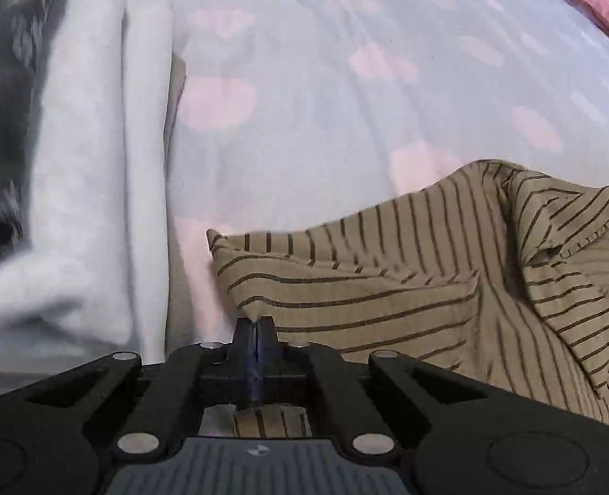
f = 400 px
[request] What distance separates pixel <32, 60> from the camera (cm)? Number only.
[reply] 10.3
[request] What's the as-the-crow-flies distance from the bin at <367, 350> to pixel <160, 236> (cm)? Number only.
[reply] Not visible
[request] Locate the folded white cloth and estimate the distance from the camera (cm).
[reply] <94, 196>, 11.2 cm
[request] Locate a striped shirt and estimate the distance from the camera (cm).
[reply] <389, 297>, 18.6 cm
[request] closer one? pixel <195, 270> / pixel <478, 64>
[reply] pixel <195, 270>
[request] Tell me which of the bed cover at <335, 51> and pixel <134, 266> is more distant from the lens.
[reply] bed cover at <335, 51>
